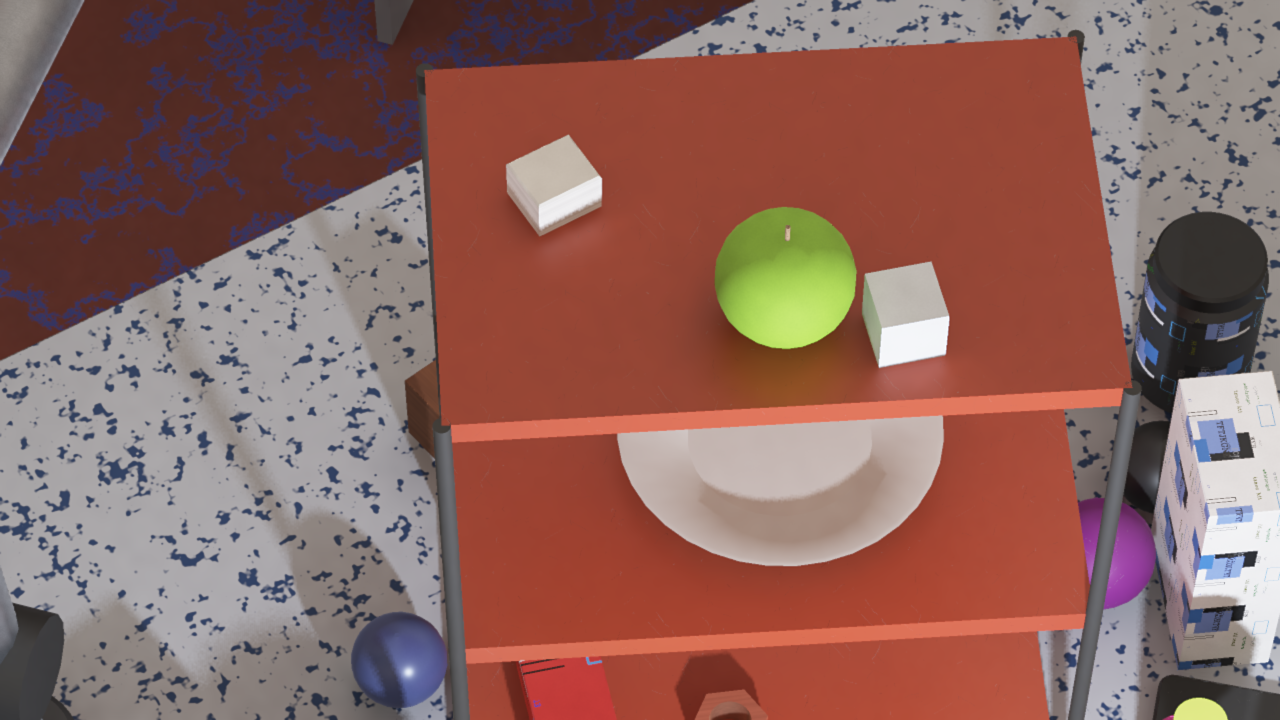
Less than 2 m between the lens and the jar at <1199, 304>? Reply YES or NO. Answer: NO.
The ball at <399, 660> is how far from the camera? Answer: 2.48 m.
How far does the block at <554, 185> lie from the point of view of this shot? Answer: 2.15 m.
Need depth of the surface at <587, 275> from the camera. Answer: 2.15 m.
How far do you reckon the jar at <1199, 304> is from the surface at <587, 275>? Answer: 0.53 m.
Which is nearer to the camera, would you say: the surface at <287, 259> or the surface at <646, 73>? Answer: The surface at <646, 73>.
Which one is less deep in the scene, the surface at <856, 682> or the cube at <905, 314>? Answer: The cube at <905, 314>.
